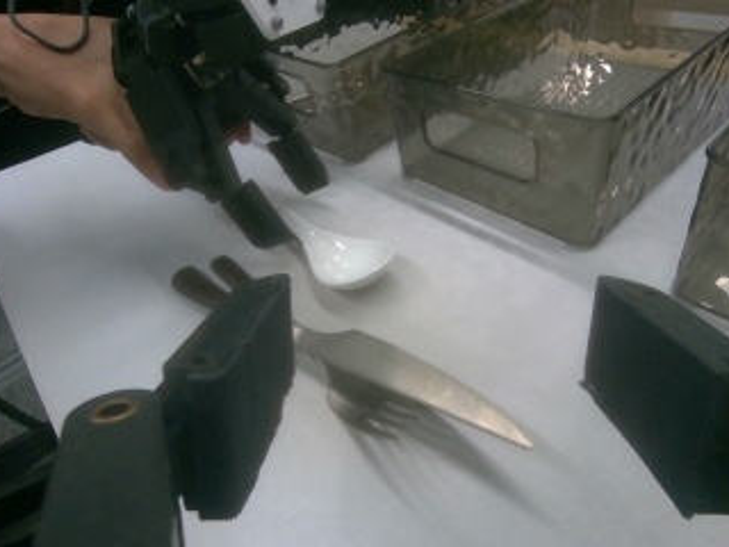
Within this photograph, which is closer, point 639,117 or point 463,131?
point 639,117

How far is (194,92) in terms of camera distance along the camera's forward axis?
25.2 cm

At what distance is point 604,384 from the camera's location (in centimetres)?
9.3

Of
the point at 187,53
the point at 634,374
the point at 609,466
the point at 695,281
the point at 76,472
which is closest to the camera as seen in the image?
the point at 76,472

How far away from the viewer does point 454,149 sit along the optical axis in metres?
0.301

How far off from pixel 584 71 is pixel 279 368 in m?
0.442

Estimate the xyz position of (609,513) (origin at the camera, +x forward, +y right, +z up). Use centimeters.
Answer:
(16.7, 8.6, -8.4)

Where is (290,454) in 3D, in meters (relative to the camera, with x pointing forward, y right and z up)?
(0.209, -0.031, -0.076)

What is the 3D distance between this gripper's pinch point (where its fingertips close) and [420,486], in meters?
0.107

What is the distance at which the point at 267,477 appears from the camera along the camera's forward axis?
204mm

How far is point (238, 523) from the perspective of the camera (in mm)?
193

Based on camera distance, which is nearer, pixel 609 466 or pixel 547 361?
pixel 609 466

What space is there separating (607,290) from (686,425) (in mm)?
29

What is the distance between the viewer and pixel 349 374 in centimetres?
22.9

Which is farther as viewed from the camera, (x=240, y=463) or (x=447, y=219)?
(x=447, y=219)

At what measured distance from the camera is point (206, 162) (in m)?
0.259

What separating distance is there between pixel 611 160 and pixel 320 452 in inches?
7.48

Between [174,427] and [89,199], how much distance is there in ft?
1.327

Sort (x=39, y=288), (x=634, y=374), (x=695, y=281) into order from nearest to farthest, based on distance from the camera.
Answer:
1. (x=634, y=374)
2. (x=695, y=281)
3. (x=39, y=288)

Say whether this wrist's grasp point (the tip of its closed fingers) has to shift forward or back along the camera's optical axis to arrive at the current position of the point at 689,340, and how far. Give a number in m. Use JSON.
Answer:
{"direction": "back", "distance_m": 0.040}

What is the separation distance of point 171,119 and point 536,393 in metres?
0.215

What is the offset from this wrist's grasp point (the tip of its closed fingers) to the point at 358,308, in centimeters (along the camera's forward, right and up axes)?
(15.3, -1.9, -1.0)

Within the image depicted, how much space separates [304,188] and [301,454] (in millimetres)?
185

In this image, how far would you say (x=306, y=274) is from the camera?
11.56 inches

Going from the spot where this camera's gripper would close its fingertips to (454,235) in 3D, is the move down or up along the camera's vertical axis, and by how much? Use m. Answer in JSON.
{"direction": "up", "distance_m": 0.031}

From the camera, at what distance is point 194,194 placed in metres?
0.390

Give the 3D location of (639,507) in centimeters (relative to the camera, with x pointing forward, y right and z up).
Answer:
(16.7, 9.7, -8.2)
